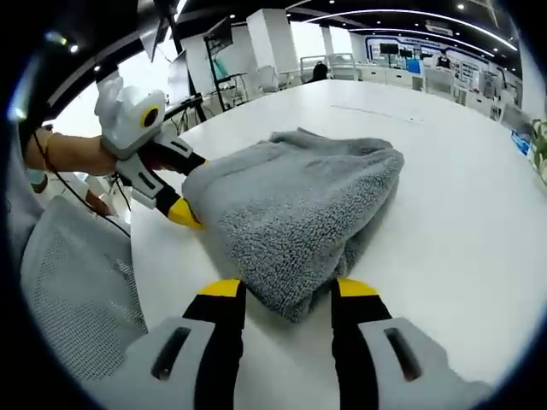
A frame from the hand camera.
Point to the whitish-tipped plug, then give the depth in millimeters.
I'd need a view that shows the whitish-tipped plug, and this one doesn't.
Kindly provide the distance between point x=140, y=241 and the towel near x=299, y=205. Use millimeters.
250 millimeters.
